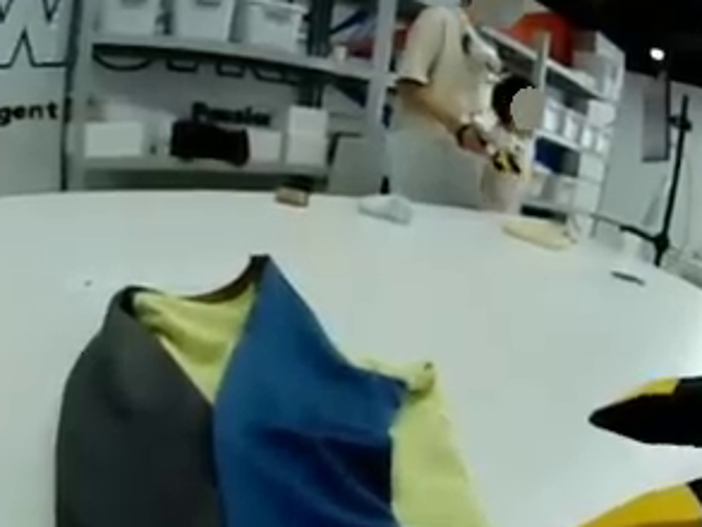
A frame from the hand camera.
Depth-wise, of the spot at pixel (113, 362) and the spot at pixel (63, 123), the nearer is the spot at pixel (113, 362).
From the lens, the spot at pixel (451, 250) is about 1009 millimeters away.
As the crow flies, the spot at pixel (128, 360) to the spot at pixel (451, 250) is 776 millimeters.
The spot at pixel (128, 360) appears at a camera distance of 327 millimeters.
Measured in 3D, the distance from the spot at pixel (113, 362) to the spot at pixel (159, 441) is 89 millimeters.
